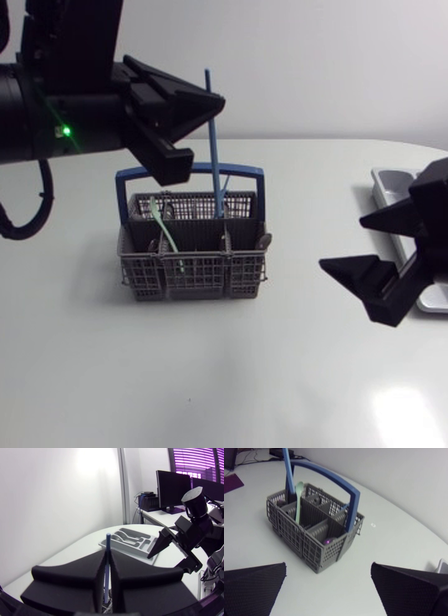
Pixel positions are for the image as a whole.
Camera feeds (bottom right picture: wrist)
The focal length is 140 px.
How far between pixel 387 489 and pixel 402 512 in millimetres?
151

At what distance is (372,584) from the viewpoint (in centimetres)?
34.0

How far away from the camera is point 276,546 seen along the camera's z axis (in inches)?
14.39

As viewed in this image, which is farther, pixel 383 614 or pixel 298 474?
pixel 298 474

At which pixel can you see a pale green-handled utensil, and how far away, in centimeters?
[298,494], 34.3 centimeters

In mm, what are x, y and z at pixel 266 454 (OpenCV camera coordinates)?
(-617, -697, 989)

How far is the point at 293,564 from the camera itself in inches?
13.29

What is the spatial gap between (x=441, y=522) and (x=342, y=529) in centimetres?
58.0

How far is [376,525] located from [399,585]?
1.557ft

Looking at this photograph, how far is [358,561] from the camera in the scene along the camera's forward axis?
0.386 m

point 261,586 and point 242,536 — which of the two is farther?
point 242,536

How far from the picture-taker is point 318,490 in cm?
40.1

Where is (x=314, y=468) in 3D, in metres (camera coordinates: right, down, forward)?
(-0.044, -0.131, 0.263)

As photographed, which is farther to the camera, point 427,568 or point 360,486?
point 360,486

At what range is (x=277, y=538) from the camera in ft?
1.259

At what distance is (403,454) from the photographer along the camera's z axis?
1.770 ft

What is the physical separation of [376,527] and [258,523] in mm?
425

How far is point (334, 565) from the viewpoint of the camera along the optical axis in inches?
14.19
